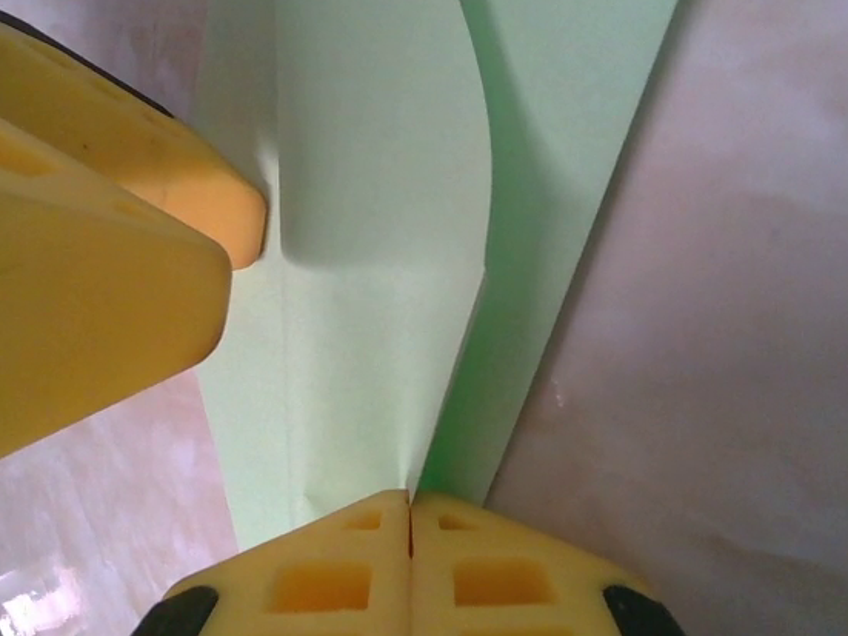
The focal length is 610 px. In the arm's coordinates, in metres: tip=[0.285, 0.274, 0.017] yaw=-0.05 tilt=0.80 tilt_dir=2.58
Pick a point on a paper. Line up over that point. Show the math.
Paper: at (568, 2)
Spot straight below the gripper: (434, 509)
Error right in the image ≈ 0.022 m
Error up in the image ≈ 0.073 m
Image right, in the arm's axes = (cos(yaw), sin(yaw)) = (cos(-0.05), sin(-0.05)) = (0.999, -0.050)
Image up, in the arm's axes = (-sin(yaw), cos(yaw)) = (0.050, 0.999)
Move = error right · image right + error up · image up = 0.022 · (0.999, -0.050) + 0.073 · (0.050, 0.999) = (0.026, 0.072) m
Target = tip + move = (0.285, 0.274) + (0.026, 0.072) = (0.311, 0.346) m
Length of the move = √(0.026² + 0.072²) = 0.077 m
Lined up already (within 0.02 m)? 0.077 ≥ 0.02, so no
